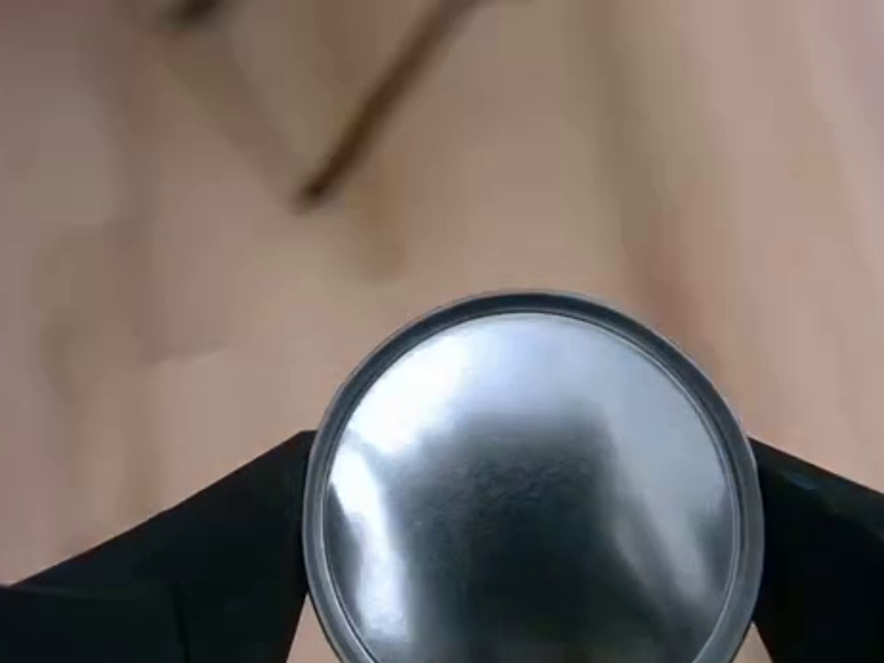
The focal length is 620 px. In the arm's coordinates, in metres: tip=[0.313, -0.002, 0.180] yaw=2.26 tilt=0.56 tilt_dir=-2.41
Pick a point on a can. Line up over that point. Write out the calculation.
Can: pixel (533, 528)
Going straight down, the gripper lands at: (522, 453)
Offset right in the image ≈ 0.000 m
Offset up in the image ≈ -0.011 m
Image right, in the arm's axes = (cos(yaw), sin(yaw)) = (cos(2.26), sin(2.26)) = (-0.636, 0.772)
Image up, in the arm's axes = (-sin(yaw), cos(yaw)) = (-0.772, -0.636)
Move = offset right × image right + offset up × image up = 0.000 × (-0.636, 0.772) + (-0.011) × (-0.772, -0.636) = (0.008, 0.007) m
Target = tip + move = (0.313, -0.002) + (0.008, 0.007) = (0.321, 0.005) m
Distance to move = √(0.008² + 0.007²) = 0.011 m
Lined up to begin with (within 0.02 m)? 0.011 < 0.02, so yes
